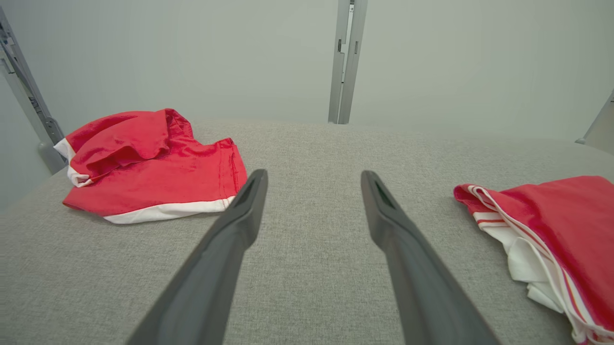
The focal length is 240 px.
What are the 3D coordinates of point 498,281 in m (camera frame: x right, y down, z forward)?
(0.172, 0.105, 0.201)

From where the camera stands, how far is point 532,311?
0.18 m

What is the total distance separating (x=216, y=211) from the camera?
9.65 inches

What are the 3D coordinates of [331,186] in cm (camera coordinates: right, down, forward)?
(3.1, 2.7, 29.5)

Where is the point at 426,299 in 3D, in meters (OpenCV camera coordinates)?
(0.030, 0.034, 0.057)

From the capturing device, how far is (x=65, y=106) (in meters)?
0.78

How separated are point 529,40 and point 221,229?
100.7 centimetres

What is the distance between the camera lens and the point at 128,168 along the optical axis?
29.3 cm

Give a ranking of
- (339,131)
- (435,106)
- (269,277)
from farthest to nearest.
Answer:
(435,106)
(339,131)
(269,277)

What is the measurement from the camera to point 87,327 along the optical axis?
16.3 centimetres

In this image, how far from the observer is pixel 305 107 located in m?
0.80

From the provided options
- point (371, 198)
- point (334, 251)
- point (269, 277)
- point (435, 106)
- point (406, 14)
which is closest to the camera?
point (371, 198)

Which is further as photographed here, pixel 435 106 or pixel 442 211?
pixel 435 106

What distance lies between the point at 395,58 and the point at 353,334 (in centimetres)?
74.2

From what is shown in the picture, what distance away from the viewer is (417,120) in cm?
81.7

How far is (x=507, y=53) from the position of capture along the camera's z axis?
0.69 meters

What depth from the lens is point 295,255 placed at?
0.710ft

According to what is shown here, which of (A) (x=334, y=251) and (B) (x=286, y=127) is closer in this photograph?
(A) (x=334, y=251)

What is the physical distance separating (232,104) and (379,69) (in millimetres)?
491

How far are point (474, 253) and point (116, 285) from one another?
32.5 centimetres

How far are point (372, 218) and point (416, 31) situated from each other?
2.516 ft

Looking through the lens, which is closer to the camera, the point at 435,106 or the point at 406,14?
the point at 406,14

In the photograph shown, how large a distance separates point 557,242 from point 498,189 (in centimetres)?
11.5
